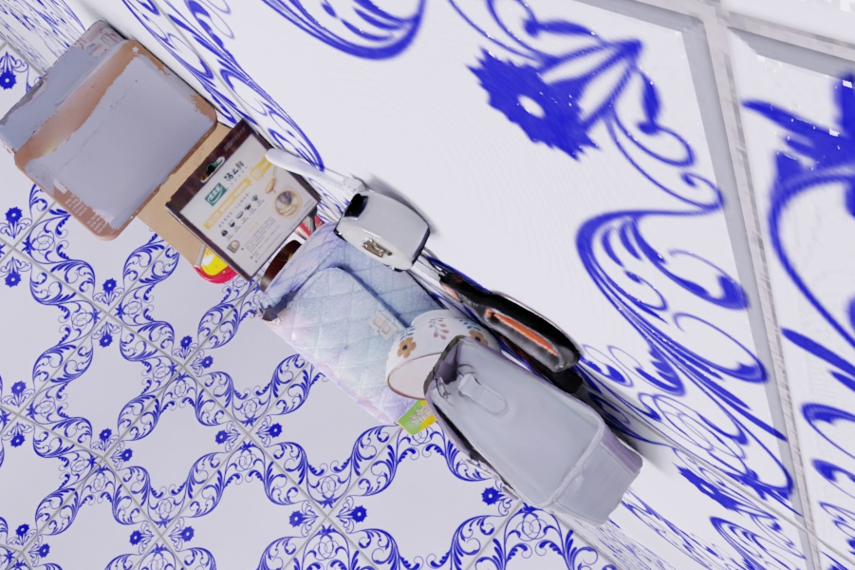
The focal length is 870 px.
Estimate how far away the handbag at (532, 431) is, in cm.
74.5
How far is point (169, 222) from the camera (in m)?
0.990
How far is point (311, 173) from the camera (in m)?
0.738
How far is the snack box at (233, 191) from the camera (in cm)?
85.0
